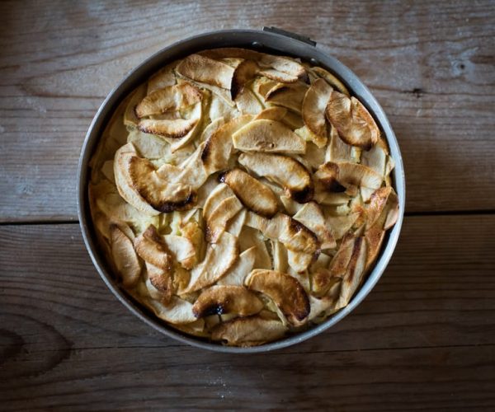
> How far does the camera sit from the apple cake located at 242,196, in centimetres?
Roughly 63.3 centimetres from the viewpoint.
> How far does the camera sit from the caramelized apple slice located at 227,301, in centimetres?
Roughly 63.1 centimetres from the viewpoint.
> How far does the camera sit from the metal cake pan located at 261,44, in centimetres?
Roughly 67.3 centimetres from the viewpoint.
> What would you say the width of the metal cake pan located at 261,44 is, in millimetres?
246 millimetres wide.
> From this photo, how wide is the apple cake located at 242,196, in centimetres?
Around 23.1 centimetres across.
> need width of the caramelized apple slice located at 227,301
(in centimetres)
I'd say 2.1 centimetres.
